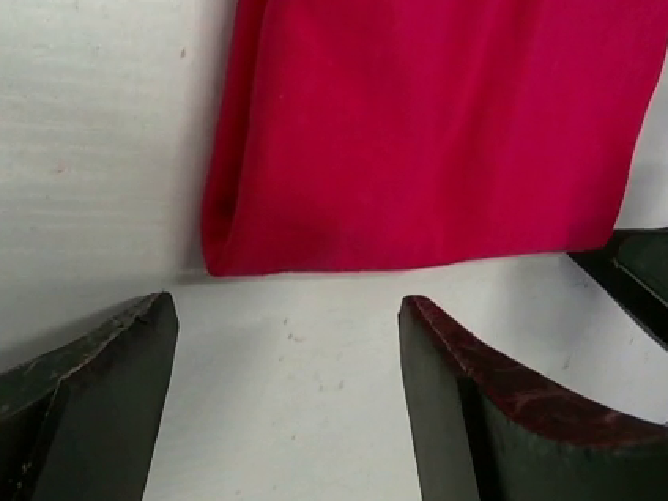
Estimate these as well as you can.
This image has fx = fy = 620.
On which side, left or right, of the fingers is the cloth located at (454, 18)?
=> right
Give the along-axis distance from the fingertip plane to the cloth located at (454, 18). Give it in centimetres.
=> about 8.4 cm
